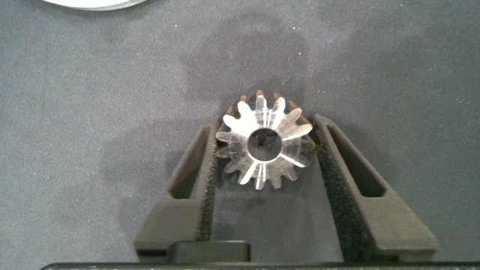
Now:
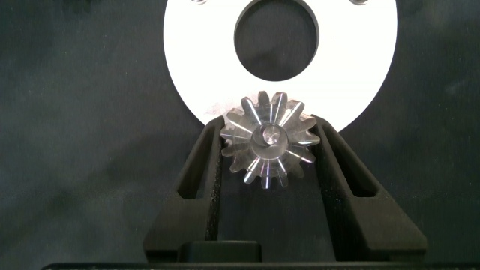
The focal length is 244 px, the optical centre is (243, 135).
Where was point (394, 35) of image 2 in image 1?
out of view
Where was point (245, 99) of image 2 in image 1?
moved
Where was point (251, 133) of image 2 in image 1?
moved
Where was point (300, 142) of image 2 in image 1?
moved
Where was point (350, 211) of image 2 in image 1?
on the gripper
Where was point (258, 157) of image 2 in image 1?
moved
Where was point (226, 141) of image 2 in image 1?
on the gripper
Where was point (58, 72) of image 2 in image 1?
out of view
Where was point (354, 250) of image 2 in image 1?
on the gripper
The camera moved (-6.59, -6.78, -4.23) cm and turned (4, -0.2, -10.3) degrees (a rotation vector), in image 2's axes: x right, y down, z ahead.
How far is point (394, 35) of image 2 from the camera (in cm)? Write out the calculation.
Match in image 1: out of view, so can't triangulate
Depth ≈ 13.4 cm
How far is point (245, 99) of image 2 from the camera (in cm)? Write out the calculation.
Match in image 1: it moved, so can't triangulate
Depth ≈ 10.6 cm
